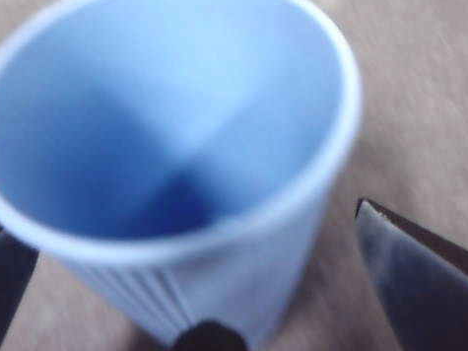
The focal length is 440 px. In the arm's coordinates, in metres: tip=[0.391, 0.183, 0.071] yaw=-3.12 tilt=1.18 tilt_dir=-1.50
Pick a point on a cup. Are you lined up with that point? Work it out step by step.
Cup: pixel (161, 128)
Going straight down, the gripper lands at: (215, 290)
Error right in the picture ~ -0.012 m
Error up in the picture ~ 0.023 m
Picture right, in the arm's axes = (cos(yaw), sin(yaw)) = (cos(-3.12), sin(-3.12)) = (-1.000, -0.022)
Picture up, in the arm's axes = (-sin(yaw), cos(yaw)) = (0.022, -1.000)
Move = error right * picture right + error up * picture up = -0.012 * (-1.000, -0.022) + 0.023 * (0.022, -1.000) = (0.013, -0.023) m
Target = tip + move = (0.391, 0.183) + (0.013, -0.023) = (0.404, 0.160) m
Length of the move = sqrt(0.013**2 + (-0.023)**2) = 0.026 m
Lined up (within 0.02 m)? 0.026 >= 0.02, so no
